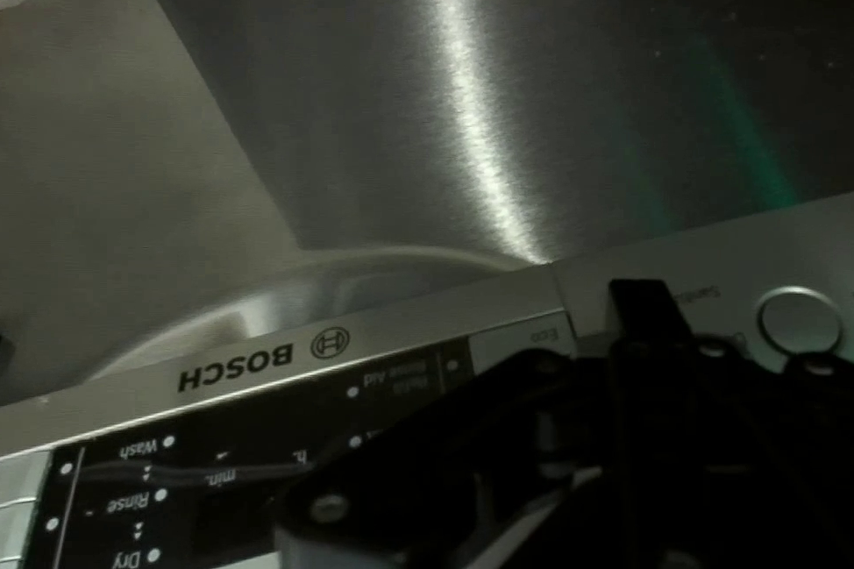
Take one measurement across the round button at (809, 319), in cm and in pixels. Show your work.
Physical span ≈ 2.0 cm
Opposite edges: (760, 323), (837, 317)
Span in pixels = √((837 - 760)² + (323 - 317)²) = 77 px
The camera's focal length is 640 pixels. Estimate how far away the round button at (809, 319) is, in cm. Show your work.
Distance = focal length × physical span / span in pixels = 640 × 2.0 / 77 = 16.6 cm
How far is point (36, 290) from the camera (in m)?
0.264
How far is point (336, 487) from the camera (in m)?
0.088
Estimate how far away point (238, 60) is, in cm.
41.5
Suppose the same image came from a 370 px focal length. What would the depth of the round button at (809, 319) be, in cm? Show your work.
Distance = focal length × physical span / span in pixels = 370 × 2.0 / 77 = 9.6 cm
